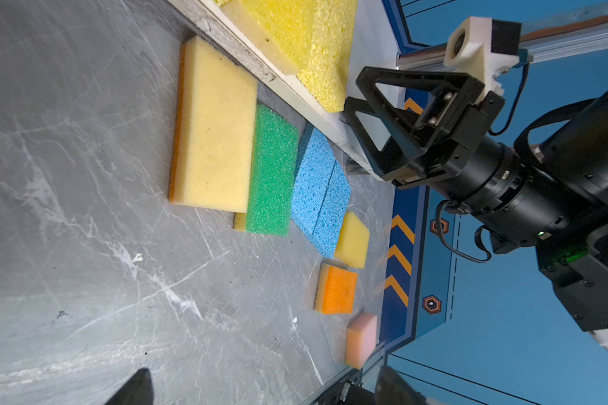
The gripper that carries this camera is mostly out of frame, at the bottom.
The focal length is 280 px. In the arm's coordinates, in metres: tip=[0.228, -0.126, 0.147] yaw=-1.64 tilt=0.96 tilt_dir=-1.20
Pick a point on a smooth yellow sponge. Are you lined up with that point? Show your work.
Smooth yellow sponge: pixel (216, 109)
Going straight down, the gripper lands at: (90, 295)
Gap right in the image: about 0.091 m
Gap up in the image: about 0.123 m
Image right, in the arm's axes = (cos(yaw), sin(yaw)) = (cos(-1.64), sin(-1.64)) = (-0.069, -0.998)
Image up, in the arm's axes = (-sin(yaw), cos(yaw)) = (0.998, -0.069)
Move = gap right * image right + gap up * image up = 0.091 * (-0.069, -0.998) + 0.123 * (0.998, -0.069) = (0.116, -0.099) m
Target = tip + move = (0.228, -0.126) + (0.116, -0.099) = (0.344, -0.225) m
Distance to move = sqrt(0.116^2 + (-0.099)^2) = 0.153 m
Lined up (within 0.02 m)? 0.153 >= 0.02, so no
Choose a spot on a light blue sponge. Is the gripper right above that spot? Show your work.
Light blue sponge: pixel (323, 238)
Going straight down, the gripper lands at: (90, 295)
Gap right in the image: about 0.299 m
Gap up in the image: about -0.001 m
Image right, in the arm's axes = (cos(yaw), sin(yaw)) = (cos(-1.64), sin(-1.64)) = (-0.069, -0.998)
Image up, in the arm's axes = (-sin(yaw), cos(yaw)) = (0.998, -0.069)
Move = gap right * image right + gap up * image up = 0.299 * (-0.069, -0.998) + (-0.001) * (0.998, -0.069) = (-0.022, -0.298) m
Target = tip + move = (0.228, -0.126) + (-0.022, -0.298) = (0.206, -0.424) m
Distance to move = sqrt((-0.022)^2 + (-0.298)^2) = 0.299 m
Lined up (within 0.02 m)? 0.299 >= 0.02, so no
